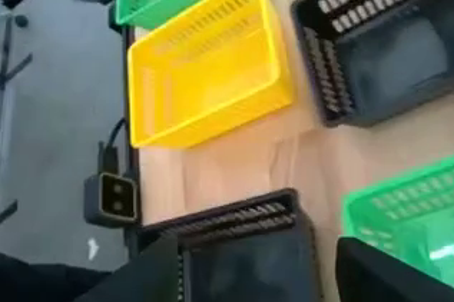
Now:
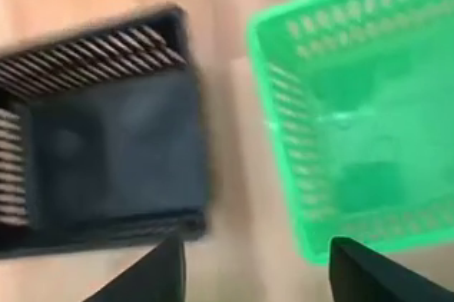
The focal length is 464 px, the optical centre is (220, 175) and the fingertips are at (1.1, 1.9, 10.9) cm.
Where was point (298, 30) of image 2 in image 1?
[383, 203]
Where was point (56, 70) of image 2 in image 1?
[211, 229]
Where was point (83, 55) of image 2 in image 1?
[229, 219]
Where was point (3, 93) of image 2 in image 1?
[174, 243]
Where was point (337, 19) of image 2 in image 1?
[415, 193]
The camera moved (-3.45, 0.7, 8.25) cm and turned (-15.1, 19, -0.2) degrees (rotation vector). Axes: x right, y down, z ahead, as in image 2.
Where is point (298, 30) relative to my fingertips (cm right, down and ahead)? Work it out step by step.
In image 1: (383, 203)
Lens distortion: small
With the camera's turn undone = (383, 203) rotated by (15.1, -19, 0.2) degrees = (224, 80)
Shift in x = 224 - 298 = -74 px
Pixels from centre = 224 - 220 = 4 px
Depth = (focal length · move right - pixels from centre · move ahead) / shift = (464 · (-3.45) - 4 · 8.25) / (-74) = (-1600.8 - 33) / (-74) = -1633.8 / (-74) = 22.1 cm
Right of the camera = (x - centre x) · depth / focal length = (298 - 220) · 22.1 / 464 = 3.7 cm
Down from the camera = (y - centre y) · depth / focal length = (30 - 175) · 22.1 / 464 = -6.9 cm
From the fingertips = (right, down, depth) - fingertips = (3.7, -6.9, 22.1) - (1.1, 1.9, 10.9) = (2.6, -8.8, 11.2) cm
Would closing now pinch that exact spot? no
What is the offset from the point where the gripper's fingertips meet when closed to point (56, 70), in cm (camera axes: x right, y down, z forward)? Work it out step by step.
In image 1: (211, 229)
Lens distortion: small
With the camera's turn undone = (211, 229) rotated by (15.1, -19, 0.2) degrees = (49, 104)
Shift in y = 104 - 70 = 34 px
Pixels from centre = 104 - 175 = -71 px
Depth = (focal length · move down - pixels from centre · move ahead) / shift = (464 · 0.7 - (-71) · 8.25) / 34 = (324.8 - (-585.75)) / 34 = 910.55 / 34 = 26.8 cm
Right of the camera = (x - centre x) · depth / focal length = (56 - 220) · 26.8 / 464 = -9.5 cm
Down from the camera = (y - centre y) · depth / focal length = (70 - 175) · 26.8 / 464 = -6.1 cm
From the fingertips = (right, down, depth) - fingertips = (-9.5, -6.1, 26.8) - (1.1, 1.9, 10.9) = (-10.6, -8.0, 15.9) cm
Would closing now pinch that exact spot? no
